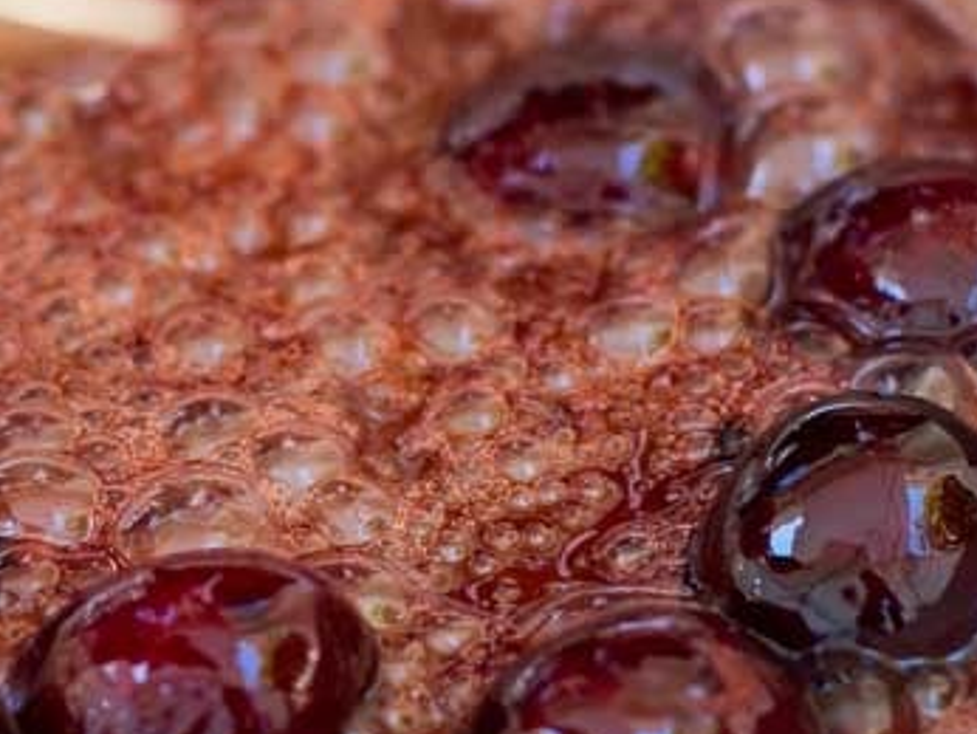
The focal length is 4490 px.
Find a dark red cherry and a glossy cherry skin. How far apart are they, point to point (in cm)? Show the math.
Dark red cherry: at (642, 732), depth ≈ 28.6 cm
Glossy cherry skin: at (199, 684), depth ≈ 28.8 cm
Difference across the image ≈ 2.8 cm
Depth difference = 28.8 - 28.6 = 0.2 cm
Total distance = √(difference across the image² + depth difference²) = √(2.8² + 0.2²) = 2.8 cm
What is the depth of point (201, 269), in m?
0.350
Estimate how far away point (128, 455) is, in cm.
32.8
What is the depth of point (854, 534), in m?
0.300
